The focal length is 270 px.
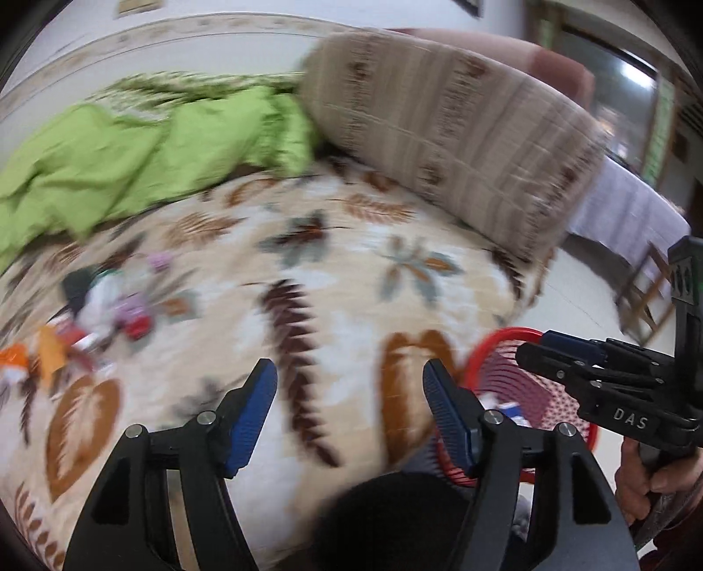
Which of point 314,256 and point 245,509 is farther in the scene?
point 314,256

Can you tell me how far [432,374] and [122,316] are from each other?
1.083ft

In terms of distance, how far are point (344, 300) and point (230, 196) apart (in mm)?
400

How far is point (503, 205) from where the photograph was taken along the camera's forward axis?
1.312 ft

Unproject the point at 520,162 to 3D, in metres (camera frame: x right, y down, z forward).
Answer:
(0.284, -0.219, 0.349)

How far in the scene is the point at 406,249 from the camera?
425mm

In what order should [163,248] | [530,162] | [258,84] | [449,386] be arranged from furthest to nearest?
[258,84] → [163,248] → [530,162] → [449,386]

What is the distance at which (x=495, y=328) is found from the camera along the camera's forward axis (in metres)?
0.33

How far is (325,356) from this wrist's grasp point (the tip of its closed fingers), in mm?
138

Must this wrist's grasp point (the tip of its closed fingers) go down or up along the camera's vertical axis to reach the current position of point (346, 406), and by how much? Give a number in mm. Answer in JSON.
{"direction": "down", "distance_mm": 68}

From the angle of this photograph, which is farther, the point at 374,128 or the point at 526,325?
the point at 526,325

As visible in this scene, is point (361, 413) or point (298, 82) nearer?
point (361, 413)

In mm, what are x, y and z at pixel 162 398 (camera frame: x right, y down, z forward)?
(-184, 103, 202)

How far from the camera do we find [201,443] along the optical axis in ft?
0.20

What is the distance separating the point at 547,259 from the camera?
53.8 centimetres

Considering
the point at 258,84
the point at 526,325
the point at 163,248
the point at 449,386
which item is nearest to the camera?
the point at 449,386

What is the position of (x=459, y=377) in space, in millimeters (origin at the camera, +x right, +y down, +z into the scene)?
(122, 94, 276)

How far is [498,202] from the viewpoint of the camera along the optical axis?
406 mm

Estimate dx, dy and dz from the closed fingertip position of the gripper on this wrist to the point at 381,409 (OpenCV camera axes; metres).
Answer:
(0.029, 0.074, 0.105)

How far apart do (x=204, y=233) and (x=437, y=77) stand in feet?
1.77

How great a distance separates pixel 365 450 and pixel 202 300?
10.17 inches

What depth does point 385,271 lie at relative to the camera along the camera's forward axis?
375 millimetres

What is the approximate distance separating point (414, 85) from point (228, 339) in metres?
0.57

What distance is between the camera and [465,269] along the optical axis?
0.40 metres

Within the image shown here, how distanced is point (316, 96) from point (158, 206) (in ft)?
1.63

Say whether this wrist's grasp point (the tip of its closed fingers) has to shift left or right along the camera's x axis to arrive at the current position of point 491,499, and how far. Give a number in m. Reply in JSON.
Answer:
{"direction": "right", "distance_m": 0.032}

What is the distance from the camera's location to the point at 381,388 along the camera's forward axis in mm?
248
